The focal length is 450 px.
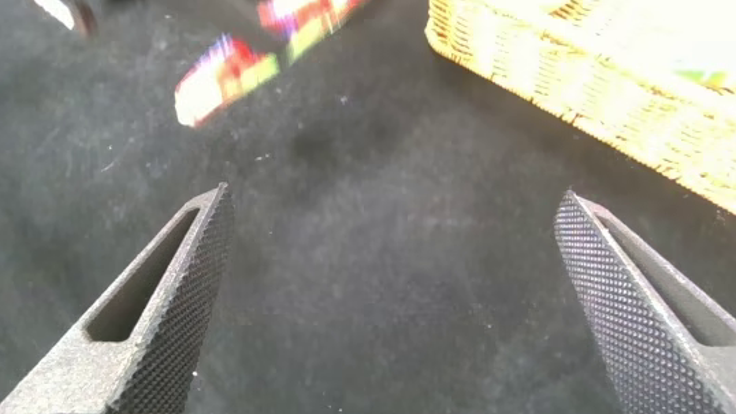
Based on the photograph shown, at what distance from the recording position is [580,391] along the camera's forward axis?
228 millimetres

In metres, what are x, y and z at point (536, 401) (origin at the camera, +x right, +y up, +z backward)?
(0.089, -0.102, -0.230)

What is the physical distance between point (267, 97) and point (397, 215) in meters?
0.143

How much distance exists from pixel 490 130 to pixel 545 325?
13.2cm

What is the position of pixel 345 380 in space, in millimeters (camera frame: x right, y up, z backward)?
(-13, -99, -249)

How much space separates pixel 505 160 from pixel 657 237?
0.319ft

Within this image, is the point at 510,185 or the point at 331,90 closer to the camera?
the point at 510,185

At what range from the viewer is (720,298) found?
0.236 metres

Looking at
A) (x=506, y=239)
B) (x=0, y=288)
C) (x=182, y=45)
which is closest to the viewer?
(x=506, y=239)

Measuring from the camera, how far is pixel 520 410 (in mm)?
229

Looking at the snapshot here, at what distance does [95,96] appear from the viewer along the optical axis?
37.4 centimetres

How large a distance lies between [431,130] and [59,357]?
0.265 meters

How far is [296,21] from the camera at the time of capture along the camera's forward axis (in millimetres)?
240

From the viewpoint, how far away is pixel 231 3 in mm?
208

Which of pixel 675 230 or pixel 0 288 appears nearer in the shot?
pixel 675 230

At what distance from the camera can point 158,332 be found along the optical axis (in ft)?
0.275

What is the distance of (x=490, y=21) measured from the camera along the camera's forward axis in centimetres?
27.7

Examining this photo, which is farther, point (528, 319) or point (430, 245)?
point (430, 245)

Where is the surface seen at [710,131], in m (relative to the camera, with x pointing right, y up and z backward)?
(0.171, 0.037, -0.224)

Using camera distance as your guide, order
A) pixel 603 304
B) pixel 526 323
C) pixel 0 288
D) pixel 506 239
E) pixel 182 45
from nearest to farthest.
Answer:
pixel 603 304 < pixel 526 323 < pixel 506 239 < pixel 0 288 < pixel 182 45

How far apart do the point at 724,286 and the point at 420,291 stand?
16.3 centimetres

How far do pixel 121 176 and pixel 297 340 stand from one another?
0.192 metres

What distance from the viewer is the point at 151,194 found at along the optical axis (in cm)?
32.3
